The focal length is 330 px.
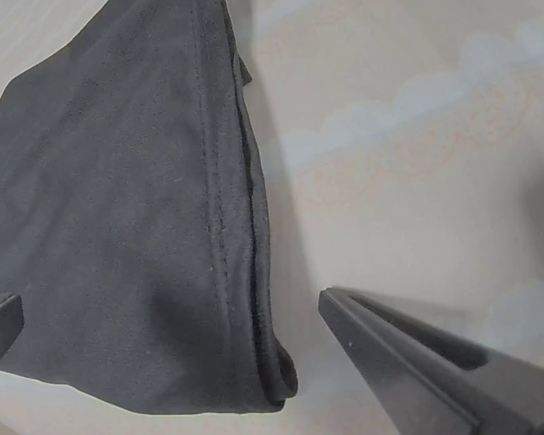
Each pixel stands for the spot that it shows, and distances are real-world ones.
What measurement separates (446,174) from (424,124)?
19mm

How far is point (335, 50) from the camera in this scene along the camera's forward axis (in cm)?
12.9

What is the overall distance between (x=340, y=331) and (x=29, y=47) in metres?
0.398

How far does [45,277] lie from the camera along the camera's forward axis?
13.6cm

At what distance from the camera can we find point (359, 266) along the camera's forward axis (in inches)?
4.30

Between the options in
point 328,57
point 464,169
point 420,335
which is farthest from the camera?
point 328,57

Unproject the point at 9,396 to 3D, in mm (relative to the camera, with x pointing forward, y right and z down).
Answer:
(152, -146, 122)

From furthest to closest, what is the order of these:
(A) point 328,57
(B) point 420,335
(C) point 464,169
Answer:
1. (A) point 328,57
2. (C) point 464,169
3. (B) point 420,335

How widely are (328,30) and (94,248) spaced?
141 mm

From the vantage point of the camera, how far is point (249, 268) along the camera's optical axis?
110 mm

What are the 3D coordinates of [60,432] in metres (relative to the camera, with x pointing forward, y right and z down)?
(0.136, -0.096, 0.119)

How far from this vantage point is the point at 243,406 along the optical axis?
100 mm

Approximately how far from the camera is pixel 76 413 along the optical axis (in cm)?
13.2

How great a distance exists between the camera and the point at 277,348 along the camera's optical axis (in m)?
0.105

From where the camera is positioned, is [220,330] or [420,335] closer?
[420,335]

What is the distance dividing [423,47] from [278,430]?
0.142 metres

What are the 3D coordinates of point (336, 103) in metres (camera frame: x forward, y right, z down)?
(0.124, 0.026, -0.042)

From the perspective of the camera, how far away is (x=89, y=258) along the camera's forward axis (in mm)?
130

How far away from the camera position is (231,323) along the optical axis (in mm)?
109

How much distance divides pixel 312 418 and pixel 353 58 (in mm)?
128

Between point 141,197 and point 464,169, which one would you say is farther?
point 141,197

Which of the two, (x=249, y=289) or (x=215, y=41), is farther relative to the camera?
(x=215, y=41)

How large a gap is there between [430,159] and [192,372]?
10.4 cm
